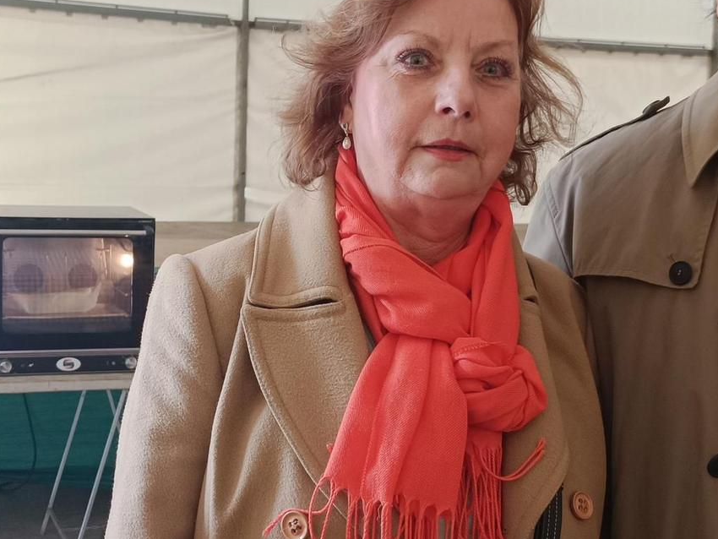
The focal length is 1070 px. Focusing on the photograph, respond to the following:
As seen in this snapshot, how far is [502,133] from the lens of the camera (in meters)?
1.26

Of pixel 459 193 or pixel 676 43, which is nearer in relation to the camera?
pixel 459 193

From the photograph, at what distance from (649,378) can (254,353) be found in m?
0.52

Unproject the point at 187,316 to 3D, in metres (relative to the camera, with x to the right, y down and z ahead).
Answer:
(-0.19, 0.05, 1.16)

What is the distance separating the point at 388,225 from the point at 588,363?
322 millimetres

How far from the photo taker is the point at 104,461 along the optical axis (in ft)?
15.1

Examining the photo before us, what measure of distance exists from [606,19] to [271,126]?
3.58 meters

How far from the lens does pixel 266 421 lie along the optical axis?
1148mm

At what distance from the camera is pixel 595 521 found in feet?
4.13

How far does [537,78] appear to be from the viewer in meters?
1.46

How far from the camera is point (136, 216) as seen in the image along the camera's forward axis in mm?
4031

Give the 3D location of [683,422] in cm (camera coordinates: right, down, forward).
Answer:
(39, 19, 131)

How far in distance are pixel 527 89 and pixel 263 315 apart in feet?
1.72

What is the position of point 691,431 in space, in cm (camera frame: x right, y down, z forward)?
(40, 19, 130)

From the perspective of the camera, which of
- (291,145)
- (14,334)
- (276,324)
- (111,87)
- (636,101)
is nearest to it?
(276,324)

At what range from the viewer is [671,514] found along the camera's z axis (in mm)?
1302

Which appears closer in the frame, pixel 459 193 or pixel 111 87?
pixel 459 193

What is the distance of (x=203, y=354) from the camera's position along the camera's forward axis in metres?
1.15

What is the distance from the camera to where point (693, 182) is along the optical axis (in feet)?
4.62

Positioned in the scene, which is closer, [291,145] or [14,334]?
[291,145]

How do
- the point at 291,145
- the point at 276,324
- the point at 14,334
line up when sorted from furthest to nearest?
1. the point at 14,334
2. the point at 291,145
3. the point at 276,324

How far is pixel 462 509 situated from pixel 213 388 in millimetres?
301

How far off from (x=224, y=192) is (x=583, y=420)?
8495 millimetres
